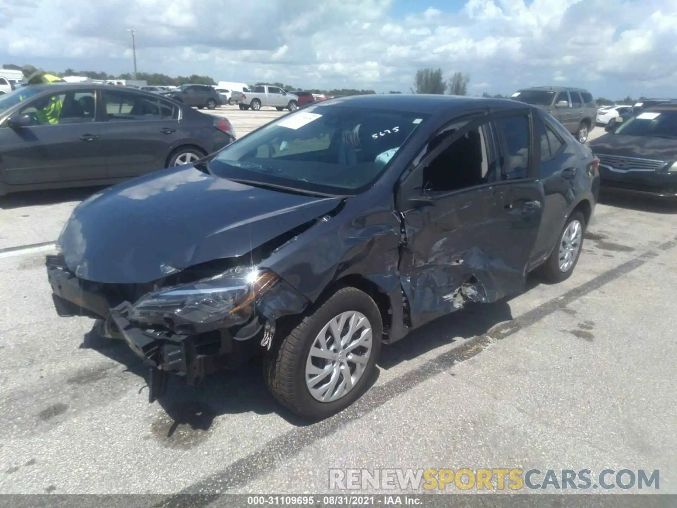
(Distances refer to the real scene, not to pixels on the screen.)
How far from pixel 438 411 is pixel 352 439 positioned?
1.98ft

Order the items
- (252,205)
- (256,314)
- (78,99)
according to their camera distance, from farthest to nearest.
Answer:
(78,99)
(252,205)
(256,314)

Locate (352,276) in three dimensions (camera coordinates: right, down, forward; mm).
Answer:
(80, 125, 3180)

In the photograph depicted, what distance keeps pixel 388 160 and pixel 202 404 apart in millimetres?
1862

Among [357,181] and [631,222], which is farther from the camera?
[631,222]

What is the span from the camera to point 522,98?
18.2 meters

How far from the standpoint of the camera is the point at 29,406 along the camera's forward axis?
3.20m

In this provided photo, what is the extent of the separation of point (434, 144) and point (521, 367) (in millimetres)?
1651

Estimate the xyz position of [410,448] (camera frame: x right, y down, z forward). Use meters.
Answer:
(0.38, 1.03, 3.00)

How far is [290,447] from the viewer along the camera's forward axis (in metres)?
2.96

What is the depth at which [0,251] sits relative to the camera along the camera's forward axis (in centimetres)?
572

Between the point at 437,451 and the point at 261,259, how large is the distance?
136cm

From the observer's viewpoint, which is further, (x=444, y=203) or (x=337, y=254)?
(x=444, y=203)

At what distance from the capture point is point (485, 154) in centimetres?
414

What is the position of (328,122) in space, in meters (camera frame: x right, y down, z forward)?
(-0.08, -0.99, 4.27)

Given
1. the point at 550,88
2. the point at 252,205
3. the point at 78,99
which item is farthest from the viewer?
the point at 550,88

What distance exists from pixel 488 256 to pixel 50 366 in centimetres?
303

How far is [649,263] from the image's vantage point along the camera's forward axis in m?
6.58

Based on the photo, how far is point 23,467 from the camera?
2725mm

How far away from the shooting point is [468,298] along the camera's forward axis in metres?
3.98

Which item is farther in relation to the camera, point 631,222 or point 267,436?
point 631,222

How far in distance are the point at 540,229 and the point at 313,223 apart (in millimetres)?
2512

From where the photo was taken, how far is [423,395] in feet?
11.5
